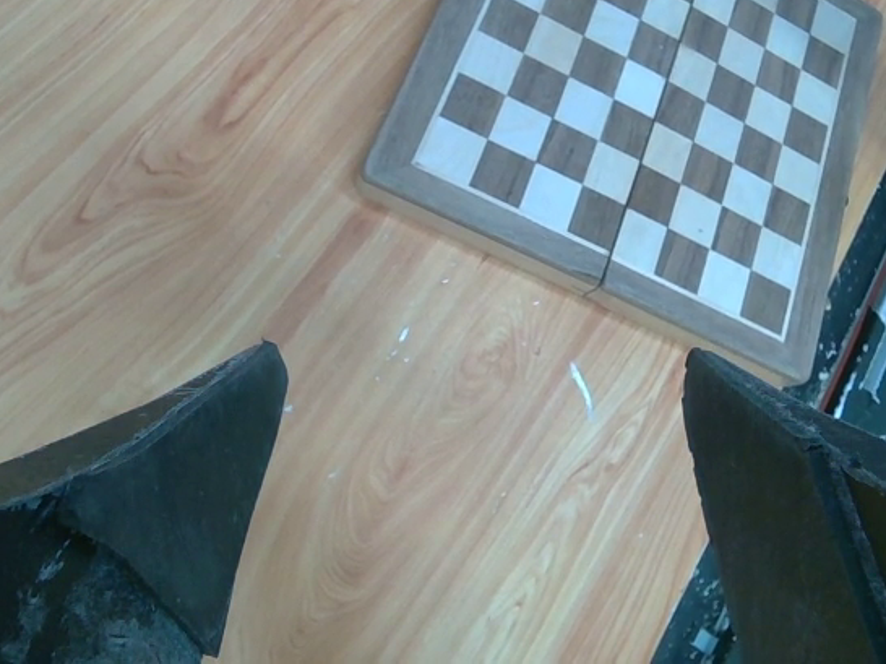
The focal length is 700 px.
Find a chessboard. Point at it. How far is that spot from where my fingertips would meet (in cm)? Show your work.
Where the fingertips would meet: pixel (479, 363), depth ~ 14.9 cm
Chessboard: pixel (619, 135), depth ~ 41.5 cm
Forward = object depth - fingertip depth = 41.5 - 14.9 = 26.6 cm
Right of the fingertips ~ 8.0 cm
Down from the fingertips ~ -10.3 cm
Straight-line distance = sqrt(forward**2 + right**2 + down**2) = sqrt(26.6**2 + 8.0**2 + (-10.3)**2) = 29.6 cm
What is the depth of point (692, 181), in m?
0.423
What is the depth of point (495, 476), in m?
0.375
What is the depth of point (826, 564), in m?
0.088
